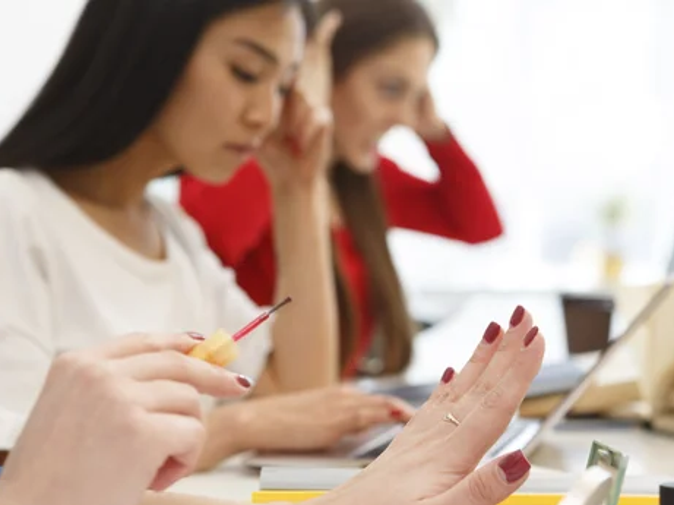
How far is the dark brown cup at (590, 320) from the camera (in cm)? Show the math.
Endpoints: (587, 294), (587, 352)
Physical size ~ 6.1 cm
Apparent size = 352 - 294 = 58 px
Focal length ~ 2110 px
Distance from the camera = focal length * physical size / apparent size = 2110 * 6.1 / 58 = 221.9 cm
